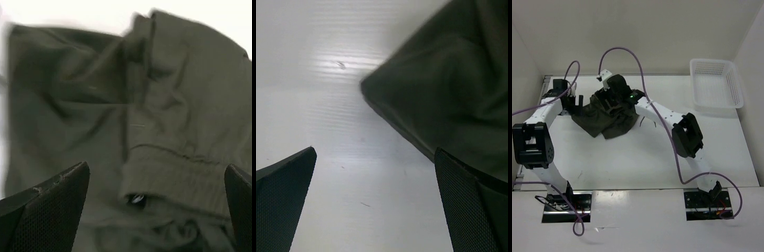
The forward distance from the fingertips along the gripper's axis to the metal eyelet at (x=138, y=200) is 1 in.
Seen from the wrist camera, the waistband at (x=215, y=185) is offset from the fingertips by 2 in right.
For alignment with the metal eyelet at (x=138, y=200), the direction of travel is left.
